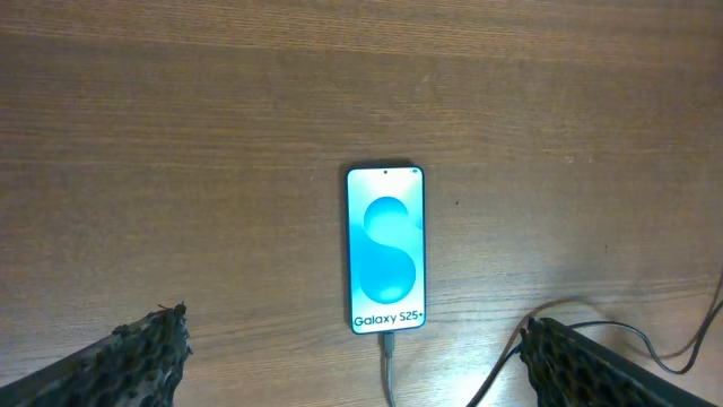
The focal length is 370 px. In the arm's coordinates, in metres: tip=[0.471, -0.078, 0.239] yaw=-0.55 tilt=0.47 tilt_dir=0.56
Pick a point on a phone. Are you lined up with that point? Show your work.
Phone: pixel (385, 190)
Spot straight below the gripper: (301, 230)
Offset right in the image ≈ 0.076 m
Offset up in the image ≈ 0.037 m
Image right, in the arm's axes = (cos(yaw), sin(yaw)) = (cos(-0.55), sin(-0.55)) = (0.853, -0.523)
Image up, in the arm's axes = (-sin(yaw), cos(yaw)) = (0.523, 0.853)
Move = offset right × image right + offset up × image up = 0.076 × (0.853, -0.523) + 0.037 × (0.523, 0.853) = (0.084, -0.008) m
Goal = tip + move = (0.471, -0.078) + (0.084, -0.008) = (0.555, -0.086) m
Length of the move = √(0.084² + (-0.008)²) = 0.084 m
Lined up (within 0.02 m)? 0.084 ≥ 0.02, so no
